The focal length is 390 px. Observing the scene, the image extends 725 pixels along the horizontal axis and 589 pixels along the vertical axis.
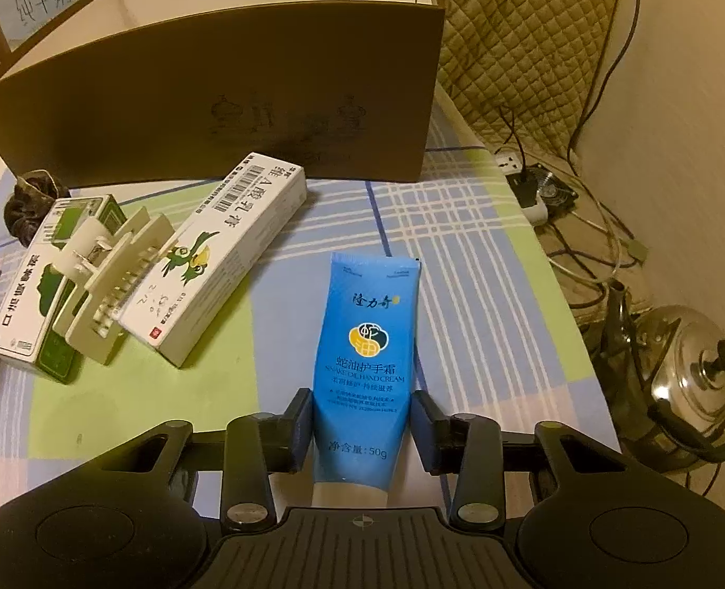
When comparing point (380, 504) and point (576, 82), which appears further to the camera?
point (576, 82)

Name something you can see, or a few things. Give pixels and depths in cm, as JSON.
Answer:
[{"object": "steel kettle", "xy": [688, 378], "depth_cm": 31.1}, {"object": "blue hand cream tube", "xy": [365, 356], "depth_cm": 13.2}, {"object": "white hair clip", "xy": [110, 278], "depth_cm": 16.3}, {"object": "power strip", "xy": [510, 162], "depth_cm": 61.1}, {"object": "long white box", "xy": [216, 252], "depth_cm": 17.6}]

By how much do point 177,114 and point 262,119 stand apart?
0.051 metres

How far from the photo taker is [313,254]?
208 mm

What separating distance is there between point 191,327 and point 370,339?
90 millimetres

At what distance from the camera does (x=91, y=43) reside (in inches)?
5.41

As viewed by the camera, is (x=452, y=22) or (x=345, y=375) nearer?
(x=345, y=375)

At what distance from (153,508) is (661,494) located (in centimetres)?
8.9

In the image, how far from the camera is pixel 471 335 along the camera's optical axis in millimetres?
184

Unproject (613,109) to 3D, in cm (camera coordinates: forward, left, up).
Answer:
(57.5, -47.5, 35.5)

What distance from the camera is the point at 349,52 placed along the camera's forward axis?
15.8 cm

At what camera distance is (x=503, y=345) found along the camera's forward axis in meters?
0.181

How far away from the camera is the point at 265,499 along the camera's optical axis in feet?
0.198

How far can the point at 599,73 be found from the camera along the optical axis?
0.580 m

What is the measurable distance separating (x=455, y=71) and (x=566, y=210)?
31.2cm

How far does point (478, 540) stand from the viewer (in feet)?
0.163

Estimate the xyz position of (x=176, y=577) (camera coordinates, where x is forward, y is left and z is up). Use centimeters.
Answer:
(3.9, 2.6, -3.8)

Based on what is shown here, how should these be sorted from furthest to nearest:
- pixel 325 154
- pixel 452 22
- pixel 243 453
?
pixel 452 22 > pixel 325 154 > pixel 243 453
